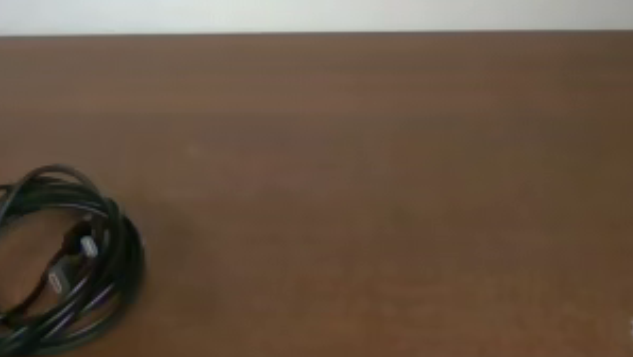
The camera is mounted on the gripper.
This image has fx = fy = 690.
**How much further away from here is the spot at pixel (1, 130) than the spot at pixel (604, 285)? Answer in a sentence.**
In this image, the spot at pixel (1, 130) is behind the spot at pixel (604, 285) by roughly 6.2 inches.

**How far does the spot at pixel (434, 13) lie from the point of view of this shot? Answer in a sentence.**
The spot at pixel (434, 13) is at a depth of 24.0 inches.

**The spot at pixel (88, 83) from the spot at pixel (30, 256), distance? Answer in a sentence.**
distance from the spot at pixel (88, 83) to the spot at pixel (30, 256) is roughly 8.3 inches

